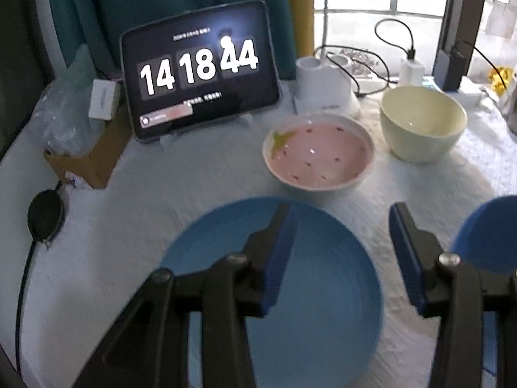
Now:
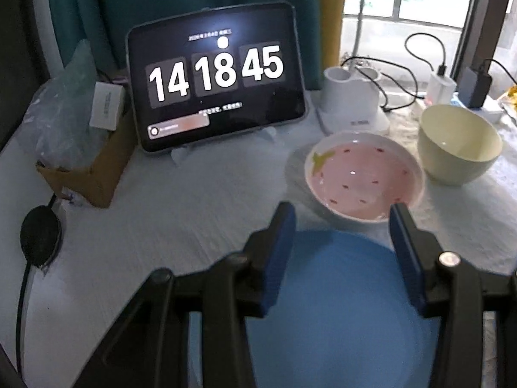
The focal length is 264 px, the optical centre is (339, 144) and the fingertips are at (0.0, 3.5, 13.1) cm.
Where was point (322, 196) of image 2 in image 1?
[282, 171]
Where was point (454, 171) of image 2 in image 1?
[416, 149]
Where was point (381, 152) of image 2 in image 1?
[340, 131]
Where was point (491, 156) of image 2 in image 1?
[454, 132]
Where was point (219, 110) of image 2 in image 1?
[201, 100]
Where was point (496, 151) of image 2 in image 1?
[459, 127]
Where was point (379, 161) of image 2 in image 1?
[339, 139]
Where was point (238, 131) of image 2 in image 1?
[218, 118]
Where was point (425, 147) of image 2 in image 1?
[385, 125]
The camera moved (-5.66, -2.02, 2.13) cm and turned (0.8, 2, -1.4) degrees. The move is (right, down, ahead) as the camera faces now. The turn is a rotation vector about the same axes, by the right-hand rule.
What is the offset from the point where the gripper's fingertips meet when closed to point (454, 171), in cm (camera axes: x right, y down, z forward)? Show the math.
Same point in image 1: (416, 149)
Lens distortion: too large to triangulate
Depth ≈ 28.9 cm
Right of the camera ≈ 13.5 cm
Down from the camera ≈ 3.2 cm
From the fingertips = (right, down, depth) − fingertips = (13.5, 3.2, 28.9) − (0.0, 3.5, 13.1) = (13.5, -0.3, 15.8) cm
Between the fingers? no
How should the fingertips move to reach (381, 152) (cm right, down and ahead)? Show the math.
Same point in image 1: (340, 131)
Lens distortion: small
Without the rotation = (340, 131) rotated by (-0.8, -2, 1.4) degrees = (331, 135)
Parallax in x = 331 − 381 = -50 px
Pixels from centre = 331 − 339 = -8 px
Depth = (focal length × move right − pixels from centre × move ahead) ÷ parallax = (264 × (-5.66) − (-8) × 2.13) ÷ (-50) = (-1494.24 − (-17.04)) ÷ (-50) = -1477.2 ÷ (-50) = 29.5 cm
Right of the camera = (x − centre x) × depth ÷ focal length = (381 − 339) × 29.5 ÷ 264 = 4.7 cm
Down from the camera = (y − centre y) × depth ÷ focal length = (152 − 144) × 29.5 ÷ 264 = 0.9 cm
From the fingertips = (right, down, depth) − fingertips = (4.7, 0.9, 29.5) − (0.0, 3.5, 13.1) = (4.7, -2.6, 16.4) cm
Between the fingers? no
